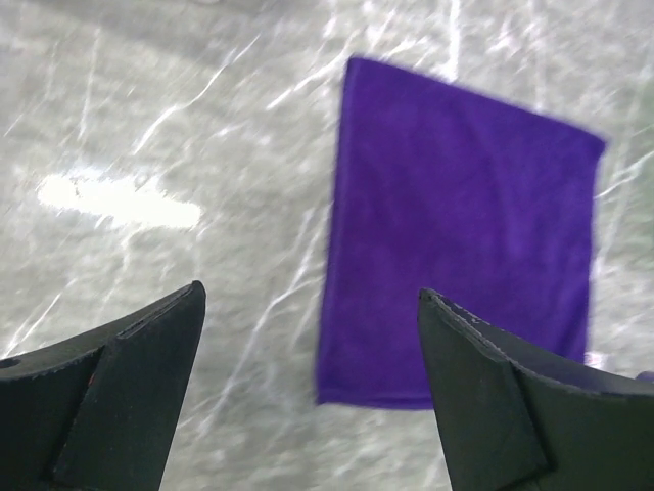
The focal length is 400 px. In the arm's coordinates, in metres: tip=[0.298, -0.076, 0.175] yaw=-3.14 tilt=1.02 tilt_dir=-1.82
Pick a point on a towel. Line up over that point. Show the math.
Towel: at (464, 188)
Spot straight below the gripper: (239, 289)
Error right in the image ≈ 0.196 m
Error up in the image ≈ 0.093 m
Image right, in the arm's axes = (cos(yaw), sin(yaw)) = (cos(-3.14), sin(-3.14)) = (-1.000, -0.002)
Image up, in the arm's axes = (-sin(yaw), cos(yaw)) = (0.002, -1.000)
Move = error right * image right + error up * image up = 0.196 * (-1.000, -0.002) + 0.093 * (0.002, -1.000) = (-0.196, -0.093) m
New position = tip + move = (0.298, -0.076) + (-0.196, -0.093) = (0.102, -0.169) m
Distance to move = sqrt((-0.196)^2 + (-0.093)^2) = 0.217 m
Lined up already (within 0.02 m)? 0.217 >= 0.02, so no
